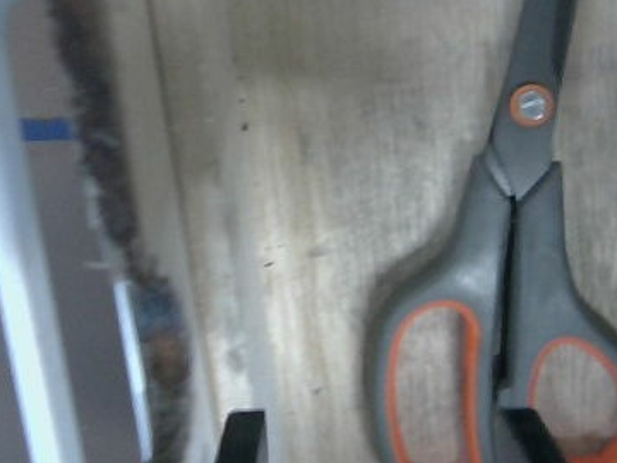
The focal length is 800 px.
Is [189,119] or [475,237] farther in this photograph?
[475,237]

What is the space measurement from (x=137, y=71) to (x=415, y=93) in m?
0.08

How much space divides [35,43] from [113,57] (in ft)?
0.66

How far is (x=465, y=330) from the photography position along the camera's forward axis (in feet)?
0.72

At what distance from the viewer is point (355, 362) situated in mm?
229

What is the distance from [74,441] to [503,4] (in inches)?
6.08

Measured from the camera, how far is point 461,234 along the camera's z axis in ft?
0.68

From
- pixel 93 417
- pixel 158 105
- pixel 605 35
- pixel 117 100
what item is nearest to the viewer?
pixel 117 100

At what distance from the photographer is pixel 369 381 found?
0.23 metres

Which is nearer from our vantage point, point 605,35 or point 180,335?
point 180,335

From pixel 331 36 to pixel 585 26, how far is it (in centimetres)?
6.4

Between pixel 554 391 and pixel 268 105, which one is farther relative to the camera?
pixel 554 391

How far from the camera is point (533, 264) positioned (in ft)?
0.68

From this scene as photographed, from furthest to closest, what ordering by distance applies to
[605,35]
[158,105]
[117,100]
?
1. [605,35]
2. [158,105]
3. [117,100]

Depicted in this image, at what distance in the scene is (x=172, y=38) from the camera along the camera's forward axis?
0.17 m

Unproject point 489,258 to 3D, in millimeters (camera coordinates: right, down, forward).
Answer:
(47, 7, 207)

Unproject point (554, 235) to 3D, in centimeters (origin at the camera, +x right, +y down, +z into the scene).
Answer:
(6.3, 0.1, 20.5)

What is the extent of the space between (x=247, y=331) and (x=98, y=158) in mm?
67

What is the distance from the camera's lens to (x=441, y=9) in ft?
0.65

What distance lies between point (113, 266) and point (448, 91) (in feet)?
0.32

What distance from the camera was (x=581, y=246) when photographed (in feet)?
0.70

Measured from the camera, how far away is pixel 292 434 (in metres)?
0.24

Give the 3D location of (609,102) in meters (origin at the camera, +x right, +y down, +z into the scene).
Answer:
(0.077, -0.033, 0.201)
